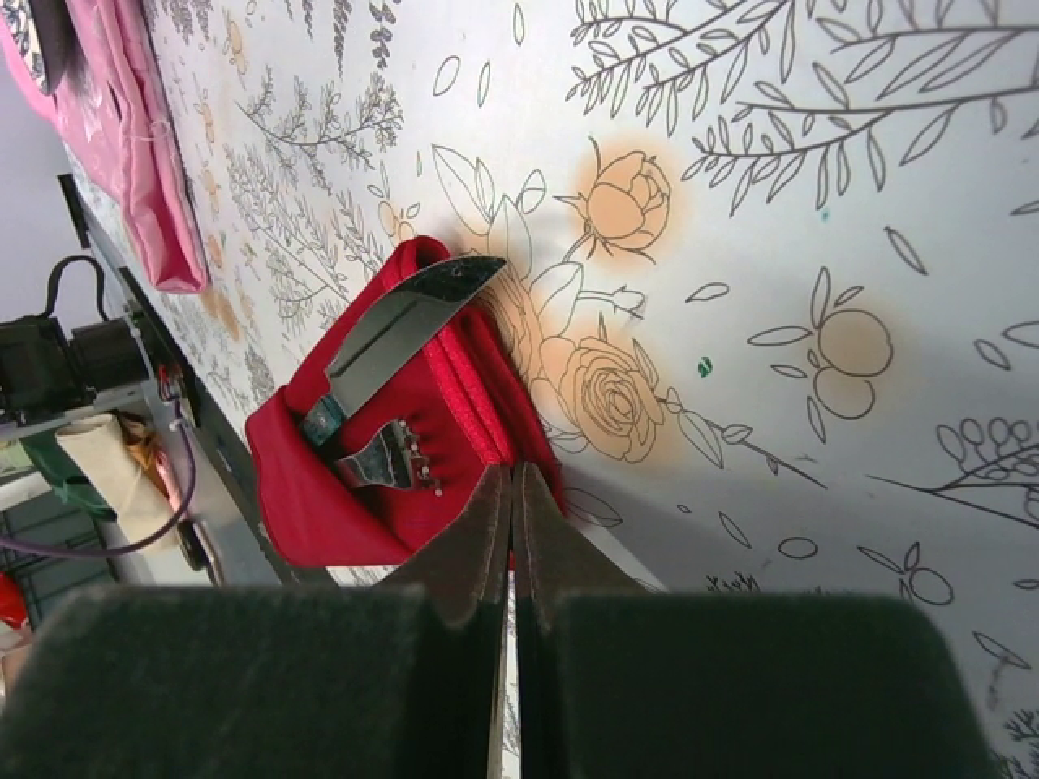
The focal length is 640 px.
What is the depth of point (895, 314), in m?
0.082
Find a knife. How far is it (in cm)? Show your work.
Pixel: (413, 312)
Edge pixels: (366, 310), (411, 355)
Size in pixels = sqrt((411 - 366)**2 + (355 - 310)**2) = 64 px
Physical size ~ 1.6 cm
Distance = focal length * physical size / size in pixels = 640 * 1.6 / 64 = 16.0 cm
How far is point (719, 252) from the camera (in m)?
0.099
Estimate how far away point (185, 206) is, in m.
0.335
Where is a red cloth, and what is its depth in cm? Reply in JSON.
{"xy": [460, 393], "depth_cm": 14.8}
